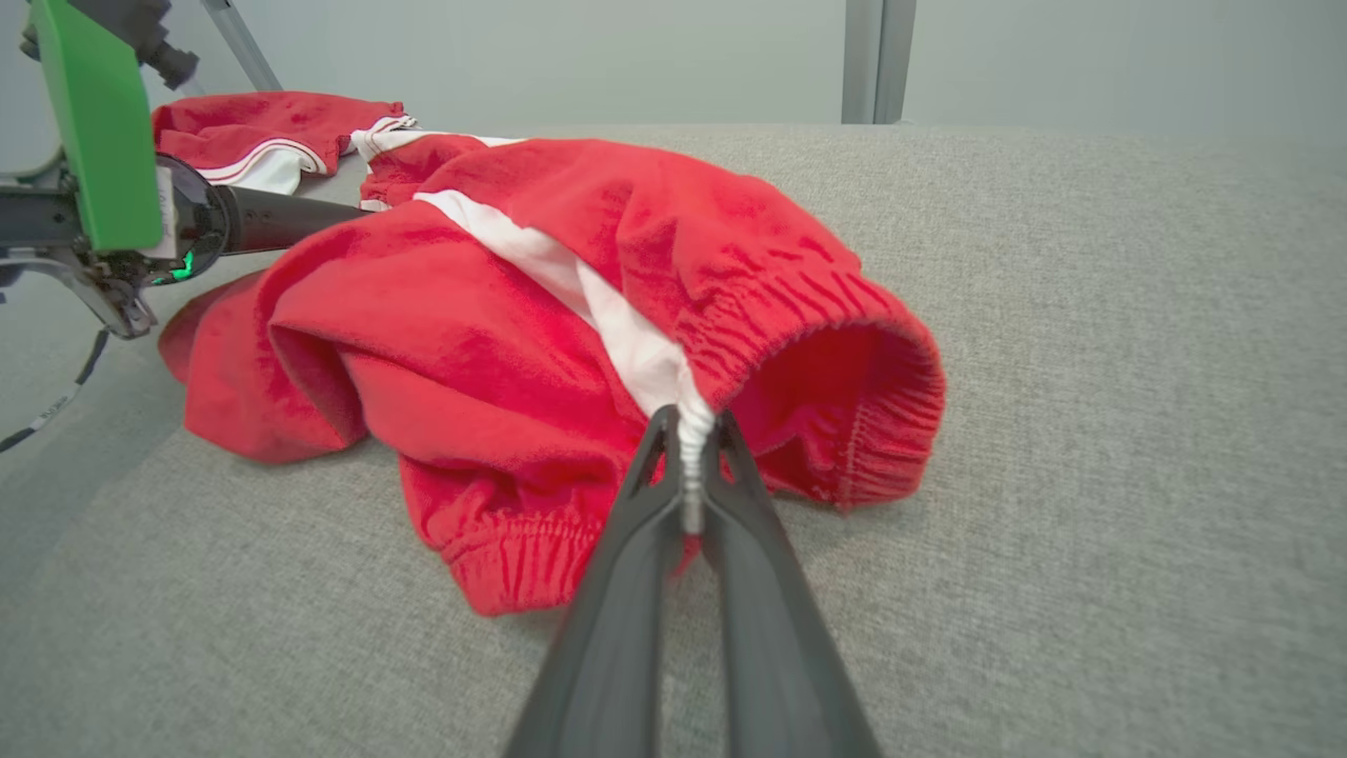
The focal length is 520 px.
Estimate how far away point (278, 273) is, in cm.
16.2
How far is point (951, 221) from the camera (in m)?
0.204
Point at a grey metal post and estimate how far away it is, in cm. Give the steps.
Pixel: (889, 57)
Endpoints: (844, 61), (908, 62)
Size in pixels = sqrt((908 - 844)^2 + (62 - 61)^2) = 64 px
True size ≈ 6.6 cm
Depth = focal length * true size / size in pixels = 520 * 6.6 / 64 = 53.6 cm
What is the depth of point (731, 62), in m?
0.586
